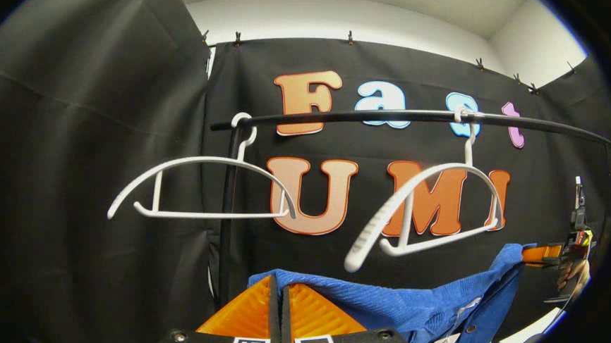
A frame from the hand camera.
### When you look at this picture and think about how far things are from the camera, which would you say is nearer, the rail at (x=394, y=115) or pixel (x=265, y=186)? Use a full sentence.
Of the rail at (x=394, y=115) and pixel (x=265, y=186), the lower depth value goes to the rail at (x=394, y=115).

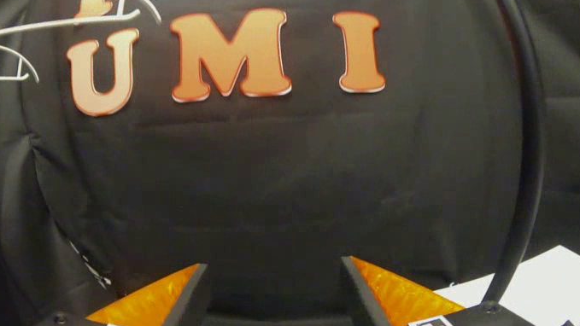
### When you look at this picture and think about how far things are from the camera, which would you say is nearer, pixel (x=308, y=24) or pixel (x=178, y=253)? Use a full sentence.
Of pixel (x=308, y=24) and pixel (x=178, y=253), the lower depth value goes to pixel (x=308, y=24).

